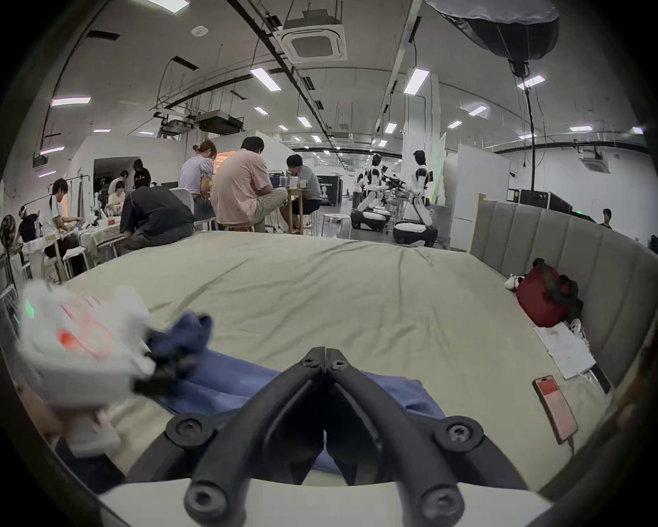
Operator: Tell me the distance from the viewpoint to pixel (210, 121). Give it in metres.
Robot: 4.22 m.
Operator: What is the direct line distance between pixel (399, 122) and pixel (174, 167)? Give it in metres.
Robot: 7.60 m.
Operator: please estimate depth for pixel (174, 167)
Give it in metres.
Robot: 4.65 m.
